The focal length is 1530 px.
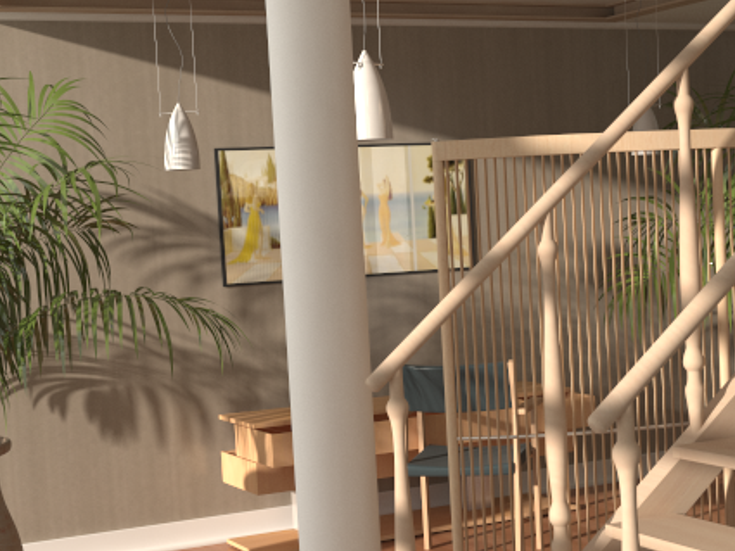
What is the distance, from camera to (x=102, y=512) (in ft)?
22.6

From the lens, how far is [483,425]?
6.81 meters

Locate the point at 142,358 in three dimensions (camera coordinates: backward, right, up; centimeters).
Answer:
(-695, -100, -37)

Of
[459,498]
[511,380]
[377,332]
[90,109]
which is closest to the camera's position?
[459,498]

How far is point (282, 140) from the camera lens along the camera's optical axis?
3710 millimetres

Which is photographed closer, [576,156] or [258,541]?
[258,541]

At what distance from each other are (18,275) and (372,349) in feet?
7.58

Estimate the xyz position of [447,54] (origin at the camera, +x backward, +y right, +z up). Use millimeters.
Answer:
(-7572, 394, 1085)

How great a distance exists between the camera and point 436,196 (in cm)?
399

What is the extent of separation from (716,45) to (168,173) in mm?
3155

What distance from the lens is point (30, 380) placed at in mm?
6748

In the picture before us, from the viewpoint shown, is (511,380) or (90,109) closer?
(511,380)

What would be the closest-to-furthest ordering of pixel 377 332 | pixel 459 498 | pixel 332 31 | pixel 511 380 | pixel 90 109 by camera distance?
pixel 332 31 < pixel 459 498 < pixel 511 380 < pixel 90 109 < pixel 377 332

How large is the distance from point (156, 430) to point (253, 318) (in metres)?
0.68

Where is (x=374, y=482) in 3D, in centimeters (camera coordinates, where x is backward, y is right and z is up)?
(-377, 2, -51)

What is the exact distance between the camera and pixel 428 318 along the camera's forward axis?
3523 millimetres

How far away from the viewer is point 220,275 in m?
7.10

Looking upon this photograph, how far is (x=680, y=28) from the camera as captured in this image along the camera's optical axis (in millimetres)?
8133

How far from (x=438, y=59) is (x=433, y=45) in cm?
7

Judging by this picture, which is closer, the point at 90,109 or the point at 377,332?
the point at 90,109

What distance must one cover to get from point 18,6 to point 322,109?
11.0 ft

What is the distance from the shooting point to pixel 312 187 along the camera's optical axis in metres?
3.68

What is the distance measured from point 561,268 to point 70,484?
8.86ft
